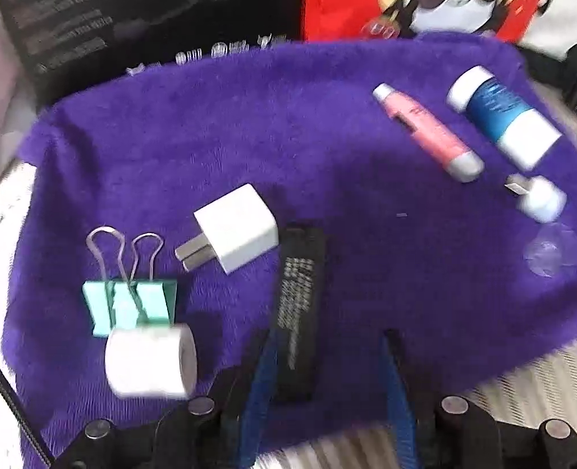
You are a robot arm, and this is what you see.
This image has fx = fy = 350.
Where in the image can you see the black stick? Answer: <299, 313>
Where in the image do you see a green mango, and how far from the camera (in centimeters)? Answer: Not in this picture
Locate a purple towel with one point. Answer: <275, 121>
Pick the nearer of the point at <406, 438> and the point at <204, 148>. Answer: point at <406, 438>
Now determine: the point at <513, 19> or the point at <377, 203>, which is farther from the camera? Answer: point at <513, 19>
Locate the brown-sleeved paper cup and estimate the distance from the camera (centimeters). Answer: Brown-sleeved paper cup not found
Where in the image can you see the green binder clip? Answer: <130, 304>
